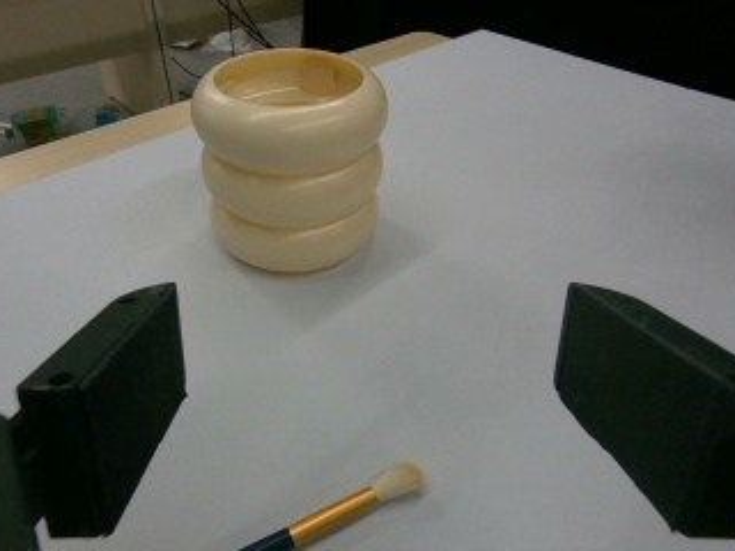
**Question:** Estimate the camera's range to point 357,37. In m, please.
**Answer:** It's roughly 1.45 m from the lens.

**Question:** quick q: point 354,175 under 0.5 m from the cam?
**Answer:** Yes.

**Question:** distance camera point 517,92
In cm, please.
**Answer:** Roughly 51 cm.

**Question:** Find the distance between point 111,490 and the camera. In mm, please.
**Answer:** It's about 65 mm away.

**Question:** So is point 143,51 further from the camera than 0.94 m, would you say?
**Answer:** Yes.

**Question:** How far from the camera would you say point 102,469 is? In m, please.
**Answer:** The camera is 0.06 m from point 102,469.

